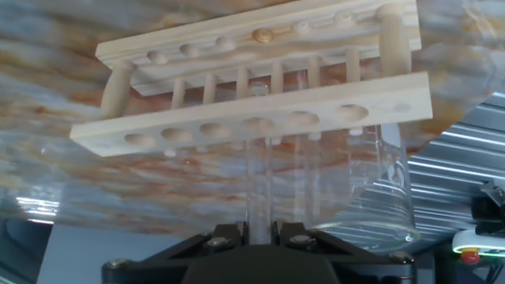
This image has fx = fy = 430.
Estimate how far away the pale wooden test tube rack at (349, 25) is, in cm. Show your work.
Actual size ~ 23.0 cm
Edge pixels: (101, 117), (419, 47)
Size in the image = sqrt((419 - 101)**2 + (117 - 47)**2) = 326 px
Depth = focal length * actual size / size in the image = 430 * 23.0 / 326 = 30.3 cm
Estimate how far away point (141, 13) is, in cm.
31.1
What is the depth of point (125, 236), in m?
0.988
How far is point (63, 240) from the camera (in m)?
0.975
